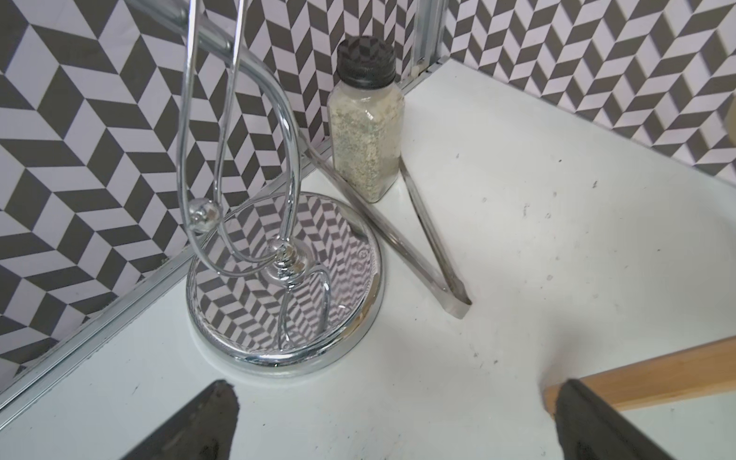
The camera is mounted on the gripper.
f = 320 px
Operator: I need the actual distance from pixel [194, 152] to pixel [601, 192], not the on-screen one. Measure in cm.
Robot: Roughly 45.4cm
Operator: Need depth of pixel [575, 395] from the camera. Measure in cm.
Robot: Roughly 8.2cm
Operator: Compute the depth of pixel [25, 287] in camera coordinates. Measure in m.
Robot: Roughly 0.240m
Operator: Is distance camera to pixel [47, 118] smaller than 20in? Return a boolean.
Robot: True
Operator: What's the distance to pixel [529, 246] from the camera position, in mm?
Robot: Roughly 321mm
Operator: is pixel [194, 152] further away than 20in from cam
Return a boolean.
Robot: False
